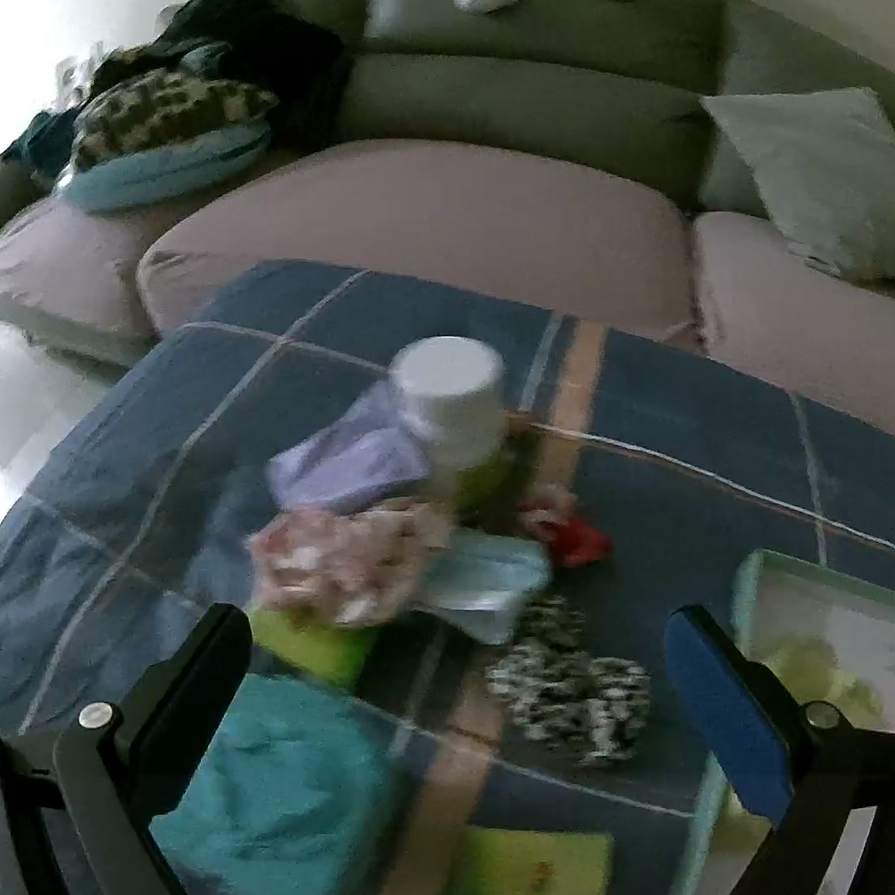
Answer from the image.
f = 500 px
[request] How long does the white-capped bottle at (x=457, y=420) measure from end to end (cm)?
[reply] 6.9 cm.
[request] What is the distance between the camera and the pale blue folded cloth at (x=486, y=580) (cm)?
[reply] 23.3 cm.
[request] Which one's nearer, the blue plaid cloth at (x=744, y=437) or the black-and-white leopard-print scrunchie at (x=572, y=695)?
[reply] The black-and-white leopard-print scrunchie.
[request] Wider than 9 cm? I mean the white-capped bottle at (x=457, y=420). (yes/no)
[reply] No.
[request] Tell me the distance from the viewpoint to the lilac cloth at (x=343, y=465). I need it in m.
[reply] 0.261 m.
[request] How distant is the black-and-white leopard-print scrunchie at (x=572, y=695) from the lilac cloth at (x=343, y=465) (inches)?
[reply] 6.4 in.
